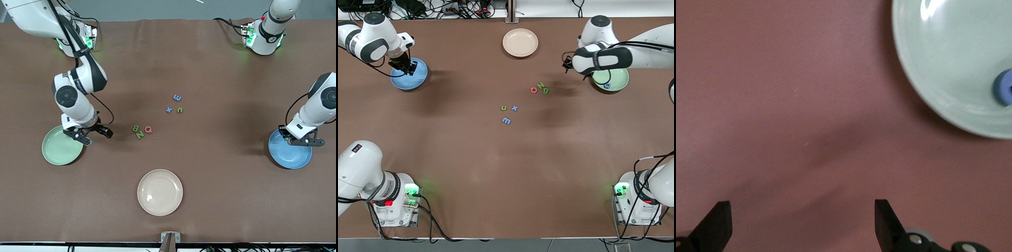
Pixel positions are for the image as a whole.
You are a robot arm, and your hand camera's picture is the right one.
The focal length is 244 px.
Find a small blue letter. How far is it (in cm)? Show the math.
Position in the image: (1009, 86)
Edge pixels: (1005, 70), (1005, 105)
Size in pixels = 105 - 70 = 35 px
True size ≈ 3.0 cm
Distance from the camera = focal length * true size / size in pixels = 244 * 3.0 / 35 = 20.9 cm
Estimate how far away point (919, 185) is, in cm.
22.4
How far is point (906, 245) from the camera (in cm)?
10.0
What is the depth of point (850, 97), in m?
0.216
